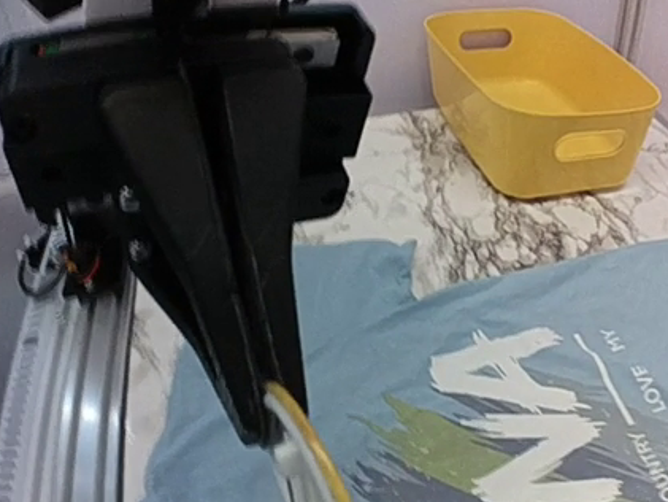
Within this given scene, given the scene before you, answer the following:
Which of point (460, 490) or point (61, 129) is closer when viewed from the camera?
point (61, 129)

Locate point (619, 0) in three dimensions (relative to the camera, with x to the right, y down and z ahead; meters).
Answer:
(0.449, -0.403, 0.729)

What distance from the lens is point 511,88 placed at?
0.74 m

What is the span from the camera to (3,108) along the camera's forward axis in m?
0.10

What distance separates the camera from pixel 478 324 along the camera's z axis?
448mm

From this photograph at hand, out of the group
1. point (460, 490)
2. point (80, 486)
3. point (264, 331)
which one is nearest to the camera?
point (264, 331)

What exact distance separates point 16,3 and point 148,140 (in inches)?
15.85

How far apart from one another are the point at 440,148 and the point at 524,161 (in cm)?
14.7

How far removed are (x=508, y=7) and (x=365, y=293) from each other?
510 millimetres

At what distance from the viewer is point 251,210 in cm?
10.9

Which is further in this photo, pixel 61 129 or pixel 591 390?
pixel 591 390

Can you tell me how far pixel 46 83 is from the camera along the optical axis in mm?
105

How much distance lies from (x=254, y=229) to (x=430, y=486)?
303 millimetres

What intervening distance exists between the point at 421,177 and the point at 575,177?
172 millimetres

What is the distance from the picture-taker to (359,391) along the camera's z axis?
16.14 inches

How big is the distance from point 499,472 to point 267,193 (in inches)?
12.55

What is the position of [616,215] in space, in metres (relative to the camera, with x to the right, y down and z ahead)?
(0.306, -0.042, 0.540)

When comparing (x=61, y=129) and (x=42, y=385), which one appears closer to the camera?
(x=61, y=129)

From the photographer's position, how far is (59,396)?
43.4 centimetres

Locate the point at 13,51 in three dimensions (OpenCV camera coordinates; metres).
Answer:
(-0.078, -0.049, 0.112)

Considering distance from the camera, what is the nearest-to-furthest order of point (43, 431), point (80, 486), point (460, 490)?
point (460, 490), point (80, 486), point (43, 431)

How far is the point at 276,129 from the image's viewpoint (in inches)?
4.53

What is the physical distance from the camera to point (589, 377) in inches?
15.72
